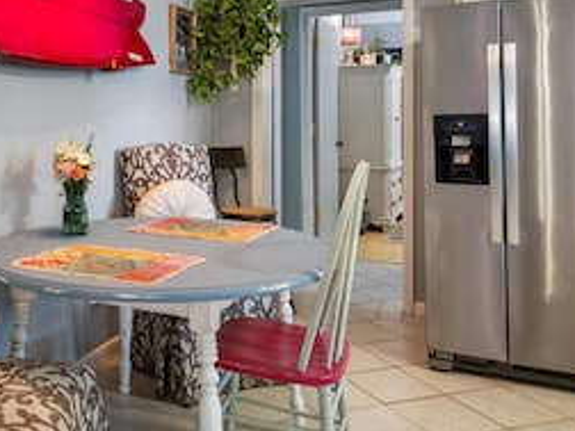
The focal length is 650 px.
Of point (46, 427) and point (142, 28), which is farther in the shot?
point (142, 28)

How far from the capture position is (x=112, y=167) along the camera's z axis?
3.18 m

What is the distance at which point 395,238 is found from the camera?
6.96 m

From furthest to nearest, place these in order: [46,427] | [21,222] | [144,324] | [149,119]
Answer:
1. [149,119]
2. [144,324]
3. [21,222]
4. [46,427]

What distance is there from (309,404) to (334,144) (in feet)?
11.2

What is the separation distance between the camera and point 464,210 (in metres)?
3.40

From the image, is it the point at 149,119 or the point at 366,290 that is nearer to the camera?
the point at 149,119

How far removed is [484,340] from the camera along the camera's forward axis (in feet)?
11.4

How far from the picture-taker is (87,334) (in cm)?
311

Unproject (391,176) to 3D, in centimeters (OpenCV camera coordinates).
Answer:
(104, -46, 742)

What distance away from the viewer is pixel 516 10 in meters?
3.19

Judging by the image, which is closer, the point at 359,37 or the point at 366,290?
the point at 366,290

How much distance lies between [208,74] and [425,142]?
139 cm

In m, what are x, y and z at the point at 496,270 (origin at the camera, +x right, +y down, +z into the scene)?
(0.92, 0.22, 3.40)

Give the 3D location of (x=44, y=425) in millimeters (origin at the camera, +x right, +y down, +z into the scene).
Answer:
(-569, 486, 1498)

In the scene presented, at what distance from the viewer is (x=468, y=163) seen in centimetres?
335

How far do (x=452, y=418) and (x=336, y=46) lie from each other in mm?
3900

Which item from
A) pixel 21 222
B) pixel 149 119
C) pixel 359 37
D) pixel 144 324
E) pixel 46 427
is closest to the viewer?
pixel 46 427

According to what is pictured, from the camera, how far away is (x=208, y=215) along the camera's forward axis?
10.5 ft

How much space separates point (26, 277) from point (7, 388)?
31cm

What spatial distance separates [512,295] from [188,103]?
2.05 m

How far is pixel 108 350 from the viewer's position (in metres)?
3.27

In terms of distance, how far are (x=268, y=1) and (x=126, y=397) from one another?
8.15ft
